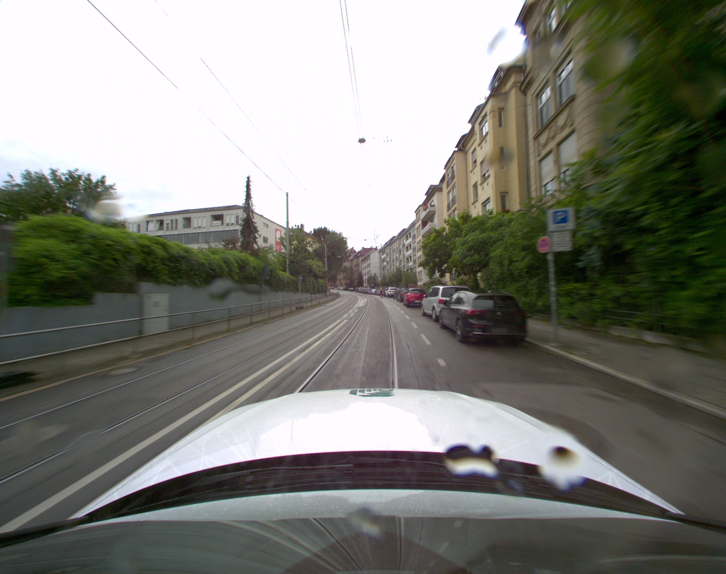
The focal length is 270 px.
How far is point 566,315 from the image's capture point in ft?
30.8

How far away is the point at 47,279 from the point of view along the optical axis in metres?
7.14

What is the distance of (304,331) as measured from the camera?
392 inches

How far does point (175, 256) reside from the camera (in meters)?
11.2

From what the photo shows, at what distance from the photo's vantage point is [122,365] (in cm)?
599

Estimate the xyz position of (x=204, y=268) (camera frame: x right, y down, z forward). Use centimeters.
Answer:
(-792, -80, 1313)

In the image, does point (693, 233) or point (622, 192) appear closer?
point (622, 192)

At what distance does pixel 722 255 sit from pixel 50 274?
49.5 ft

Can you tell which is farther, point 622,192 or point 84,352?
point 84,352

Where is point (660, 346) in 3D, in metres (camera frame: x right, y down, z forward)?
(6.52, 1.35, 6.07)

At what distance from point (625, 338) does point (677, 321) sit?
3.77ft

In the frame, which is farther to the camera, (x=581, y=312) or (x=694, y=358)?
(x=581, y=312)

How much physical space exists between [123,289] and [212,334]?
3.24 metres

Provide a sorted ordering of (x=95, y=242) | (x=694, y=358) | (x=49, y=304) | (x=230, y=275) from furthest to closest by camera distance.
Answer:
(x=230, y=275) → (x=95, y=242) → (x=49, y=304) → (x=694, y=358)

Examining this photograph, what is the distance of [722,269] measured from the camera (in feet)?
16.3

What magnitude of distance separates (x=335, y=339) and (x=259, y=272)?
1295cm

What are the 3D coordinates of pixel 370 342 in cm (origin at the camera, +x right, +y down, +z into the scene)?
(8, 154, 742)

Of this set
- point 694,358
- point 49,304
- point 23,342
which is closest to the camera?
point 694,358

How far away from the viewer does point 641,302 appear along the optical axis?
6.80 m

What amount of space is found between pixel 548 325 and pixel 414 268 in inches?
2127

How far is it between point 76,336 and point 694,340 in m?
15.0

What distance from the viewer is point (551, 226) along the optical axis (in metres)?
7.02

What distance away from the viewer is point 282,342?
816 cm
